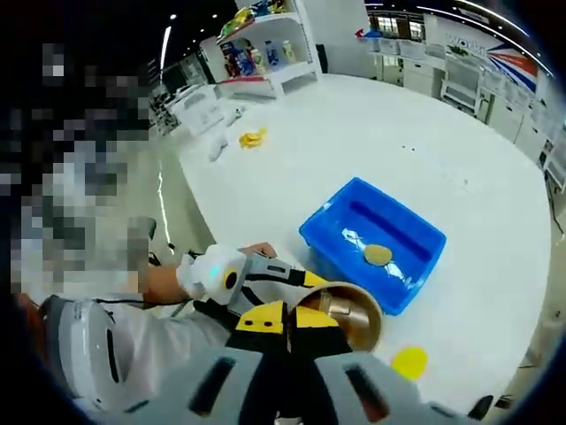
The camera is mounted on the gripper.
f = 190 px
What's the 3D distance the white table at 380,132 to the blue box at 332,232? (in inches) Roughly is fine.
~16 in

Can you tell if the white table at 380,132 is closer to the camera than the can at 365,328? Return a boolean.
false

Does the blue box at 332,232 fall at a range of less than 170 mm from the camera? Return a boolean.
false

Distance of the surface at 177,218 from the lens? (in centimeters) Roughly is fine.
~186 cm

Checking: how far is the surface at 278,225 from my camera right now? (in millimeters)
~439 mm

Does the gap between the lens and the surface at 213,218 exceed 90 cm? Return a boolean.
false

